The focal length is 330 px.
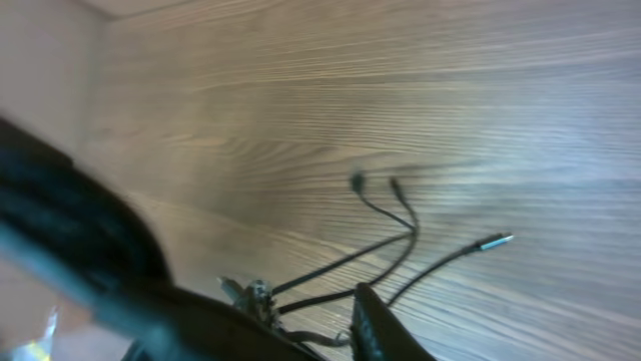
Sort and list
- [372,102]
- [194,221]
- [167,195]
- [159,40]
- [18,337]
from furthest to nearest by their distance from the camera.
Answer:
[18,337] > [159,40] > [167,195] > [194,221] > [372,102]

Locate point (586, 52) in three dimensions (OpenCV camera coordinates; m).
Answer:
(0.245, -0.115, 0.294)

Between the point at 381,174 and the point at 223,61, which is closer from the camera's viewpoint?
the point at 381,174

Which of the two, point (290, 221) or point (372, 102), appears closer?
point (372, 102)

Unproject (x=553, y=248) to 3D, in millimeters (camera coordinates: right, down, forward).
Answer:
(214, 63, 292)

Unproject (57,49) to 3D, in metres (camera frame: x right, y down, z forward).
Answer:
(-0.572, -0.284, 0.708)

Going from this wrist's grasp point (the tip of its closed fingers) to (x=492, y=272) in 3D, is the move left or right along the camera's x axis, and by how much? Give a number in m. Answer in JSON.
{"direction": "right", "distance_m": 0.170}

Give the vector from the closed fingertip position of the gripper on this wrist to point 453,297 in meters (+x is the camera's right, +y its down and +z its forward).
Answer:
(0.138, 0.086, 0.235)

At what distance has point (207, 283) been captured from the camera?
51.1 centimetres

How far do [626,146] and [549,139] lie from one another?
54mm

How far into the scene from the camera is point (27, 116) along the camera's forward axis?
679mm

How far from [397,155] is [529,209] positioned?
140mm

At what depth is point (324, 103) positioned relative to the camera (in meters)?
0.433

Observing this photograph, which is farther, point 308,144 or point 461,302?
point 308,144

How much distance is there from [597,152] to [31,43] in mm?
960

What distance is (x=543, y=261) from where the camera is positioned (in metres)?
0.295

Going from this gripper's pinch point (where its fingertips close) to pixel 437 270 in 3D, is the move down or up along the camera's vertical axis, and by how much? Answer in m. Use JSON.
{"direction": "down", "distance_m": 0.061}

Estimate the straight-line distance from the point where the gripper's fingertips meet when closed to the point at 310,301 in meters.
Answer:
0.341

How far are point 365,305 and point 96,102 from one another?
88.6cm

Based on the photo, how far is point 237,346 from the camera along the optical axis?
61mm

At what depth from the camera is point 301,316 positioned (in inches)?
16.47

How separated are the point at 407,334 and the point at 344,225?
0.338m

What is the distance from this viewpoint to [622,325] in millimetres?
264

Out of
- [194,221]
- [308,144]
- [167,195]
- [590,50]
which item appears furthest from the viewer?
[167,195]

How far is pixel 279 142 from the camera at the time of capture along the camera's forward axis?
0.465 metres

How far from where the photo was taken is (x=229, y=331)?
6.5 cm

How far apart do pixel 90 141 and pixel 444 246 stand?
31.47 inches
